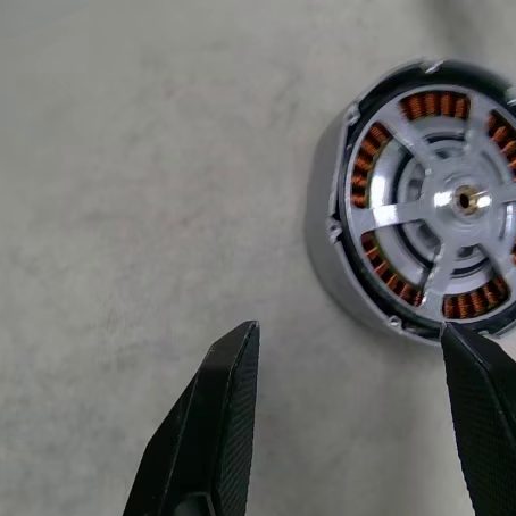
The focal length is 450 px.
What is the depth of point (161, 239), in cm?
11.8
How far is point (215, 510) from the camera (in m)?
0.064
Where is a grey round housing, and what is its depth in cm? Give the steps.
Pixel: (434, 209)
Opposite edges: (421, 340), (451, 62)
Size in the image = √((451 - 421)² + (340 - 62)²) = 280 px
True size ≈ 8.4 cm
Depth = focal length · true size / size in the image = 450 · 8.4 / 280 = 13.5 cm
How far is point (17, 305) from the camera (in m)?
0.104
